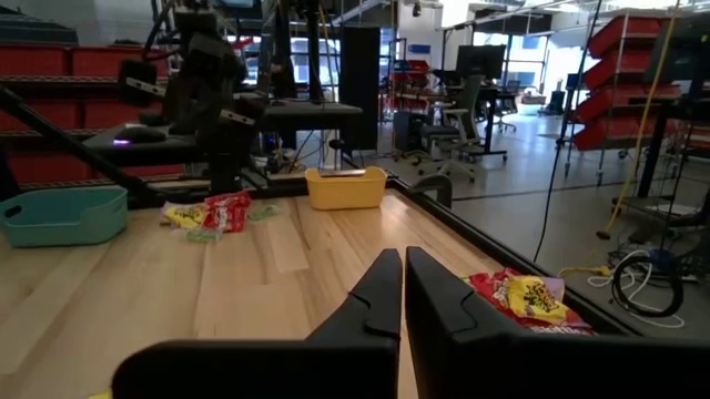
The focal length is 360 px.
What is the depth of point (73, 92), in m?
2.14
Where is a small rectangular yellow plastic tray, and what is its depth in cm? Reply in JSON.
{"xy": [336, 193], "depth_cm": 66.8}
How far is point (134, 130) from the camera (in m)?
0.98
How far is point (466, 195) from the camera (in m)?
3.41
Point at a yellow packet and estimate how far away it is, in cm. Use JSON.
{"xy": [534, 304], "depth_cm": 36.8}
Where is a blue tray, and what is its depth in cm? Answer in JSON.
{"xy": [72, 225], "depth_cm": 50.8}
